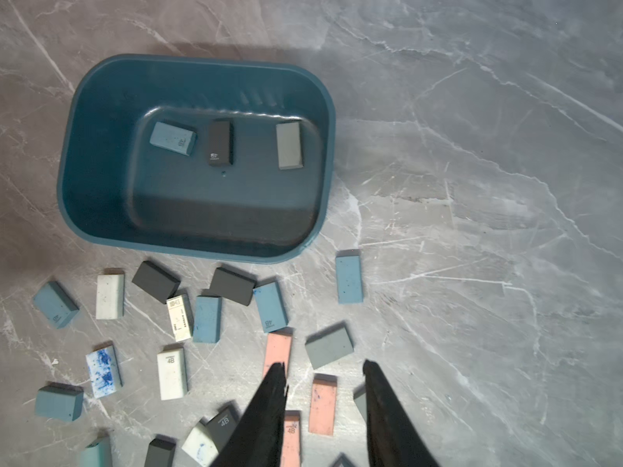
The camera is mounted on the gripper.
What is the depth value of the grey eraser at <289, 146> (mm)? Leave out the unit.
279
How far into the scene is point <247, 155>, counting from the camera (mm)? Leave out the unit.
293
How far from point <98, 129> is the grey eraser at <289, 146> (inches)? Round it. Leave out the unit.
7
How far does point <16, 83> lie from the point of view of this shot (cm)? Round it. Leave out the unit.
34
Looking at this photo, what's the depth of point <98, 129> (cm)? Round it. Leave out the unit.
27
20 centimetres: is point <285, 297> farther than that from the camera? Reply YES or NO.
YES
